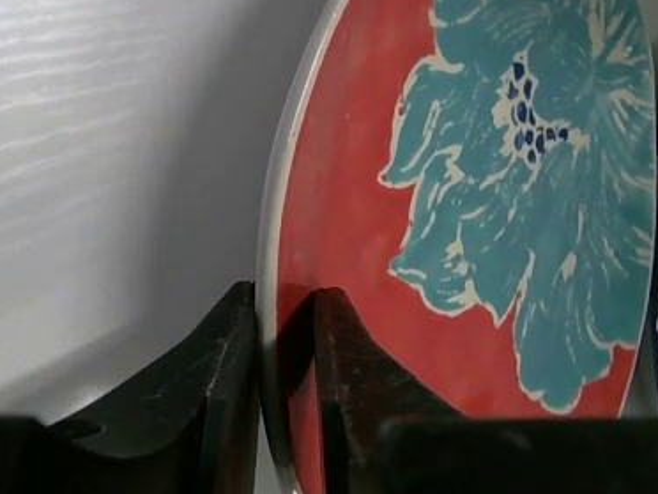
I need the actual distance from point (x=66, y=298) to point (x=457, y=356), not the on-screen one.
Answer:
4.6 inches
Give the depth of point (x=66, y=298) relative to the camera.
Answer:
5.4 inches
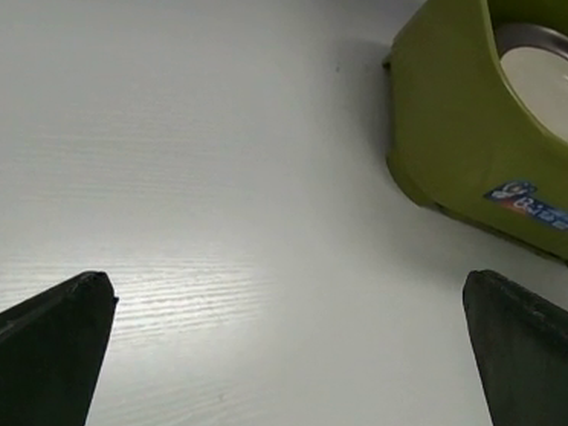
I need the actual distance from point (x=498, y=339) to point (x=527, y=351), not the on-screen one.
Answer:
0.7 inches
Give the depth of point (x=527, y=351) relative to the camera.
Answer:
4.2 inches
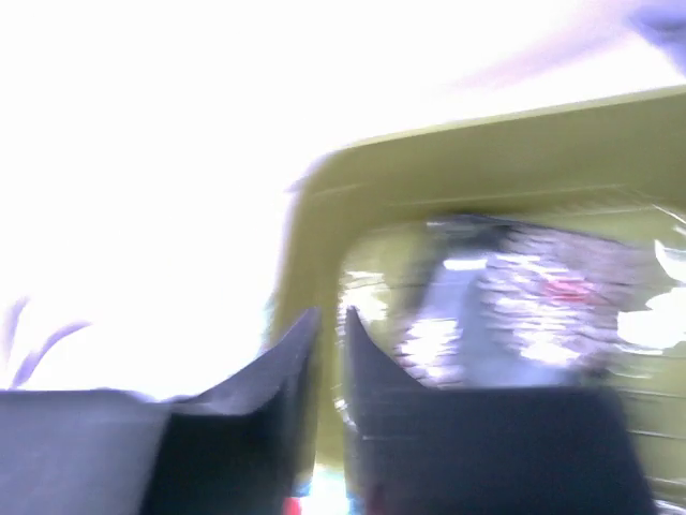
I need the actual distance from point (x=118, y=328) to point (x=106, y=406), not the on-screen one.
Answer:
29.3 inches
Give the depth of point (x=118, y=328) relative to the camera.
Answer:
26.9 inches
